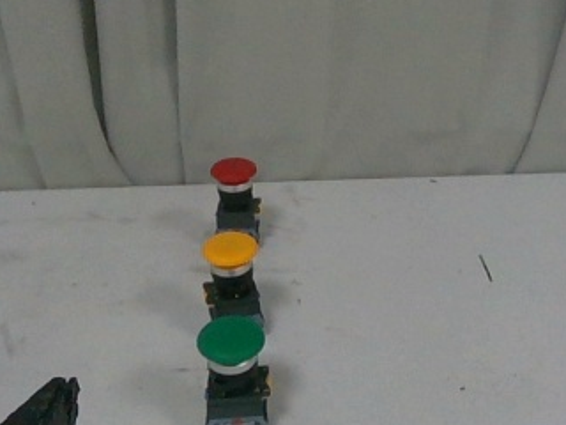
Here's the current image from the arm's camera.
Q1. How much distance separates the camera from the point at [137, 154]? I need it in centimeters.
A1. about 69.3 cm

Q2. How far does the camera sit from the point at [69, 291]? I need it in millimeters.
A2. about 570 mm

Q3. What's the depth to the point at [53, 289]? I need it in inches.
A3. about 22.6 in

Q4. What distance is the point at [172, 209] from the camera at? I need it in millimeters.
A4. about 678 mm

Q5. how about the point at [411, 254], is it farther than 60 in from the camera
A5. no

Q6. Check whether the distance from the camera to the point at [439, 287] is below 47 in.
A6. yes

